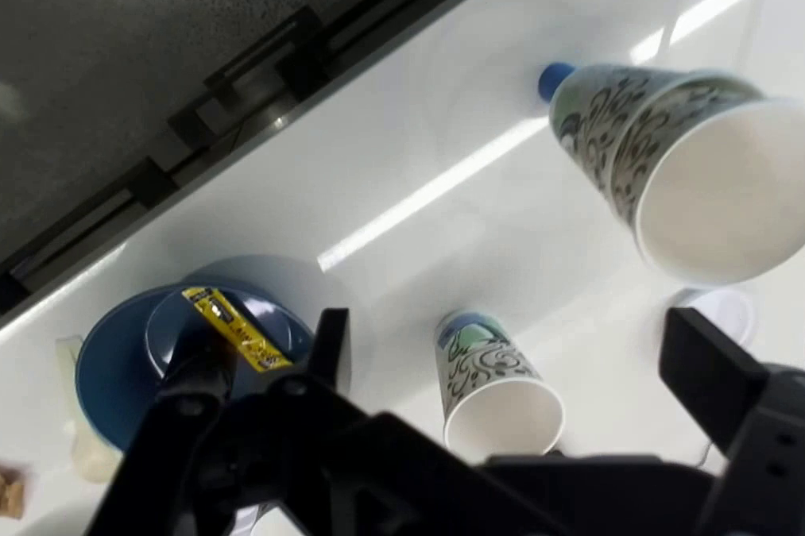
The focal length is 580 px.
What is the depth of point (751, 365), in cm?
12.8
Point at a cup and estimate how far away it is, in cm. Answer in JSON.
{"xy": [705, 157], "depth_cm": 31.4}
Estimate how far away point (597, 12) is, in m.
0.411
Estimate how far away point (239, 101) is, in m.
0.649
